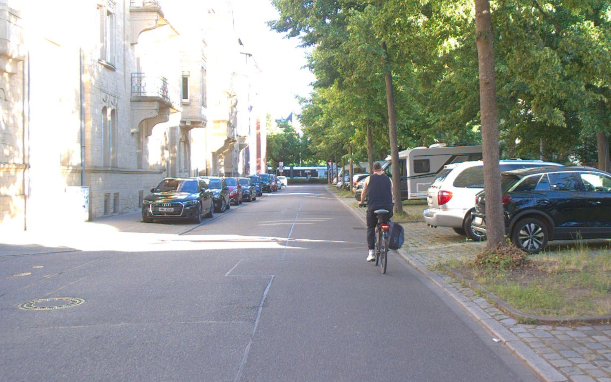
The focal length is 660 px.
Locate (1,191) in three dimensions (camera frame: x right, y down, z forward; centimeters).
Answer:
(-754, -1, 1659)

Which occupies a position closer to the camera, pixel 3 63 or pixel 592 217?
pixel 592 217

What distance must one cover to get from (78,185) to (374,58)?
1042 cm

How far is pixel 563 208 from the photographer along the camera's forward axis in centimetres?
1217

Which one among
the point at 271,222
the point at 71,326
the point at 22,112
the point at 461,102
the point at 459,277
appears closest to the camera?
the point at 71,326

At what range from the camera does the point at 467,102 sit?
1033 inches

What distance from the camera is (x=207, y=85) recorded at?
3937 cm

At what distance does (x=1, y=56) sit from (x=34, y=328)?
11.3 meters

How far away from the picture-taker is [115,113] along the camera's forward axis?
82.7 feet

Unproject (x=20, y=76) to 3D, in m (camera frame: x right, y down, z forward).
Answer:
(-7.51, -2.89, 17.54)

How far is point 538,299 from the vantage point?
7.31 m

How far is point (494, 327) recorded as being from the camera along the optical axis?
21.9ft

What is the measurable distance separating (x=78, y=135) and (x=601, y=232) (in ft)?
53.8

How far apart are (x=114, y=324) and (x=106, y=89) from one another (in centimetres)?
1847

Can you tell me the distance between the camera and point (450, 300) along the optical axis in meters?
8.02

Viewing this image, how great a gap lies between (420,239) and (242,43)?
5524 centimetres

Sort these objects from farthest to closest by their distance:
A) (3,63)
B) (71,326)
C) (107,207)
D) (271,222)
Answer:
(107,207), (271,222), (3,63), (71,326)

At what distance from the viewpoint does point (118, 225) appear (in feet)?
66.4

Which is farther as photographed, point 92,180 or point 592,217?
point 92,180

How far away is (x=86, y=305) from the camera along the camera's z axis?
8046 mm

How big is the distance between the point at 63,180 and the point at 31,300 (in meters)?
12.9

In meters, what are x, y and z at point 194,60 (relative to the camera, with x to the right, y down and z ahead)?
(-6.22, -7.03, 37.11)

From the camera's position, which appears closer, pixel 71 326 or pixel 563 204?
pixel 71 326
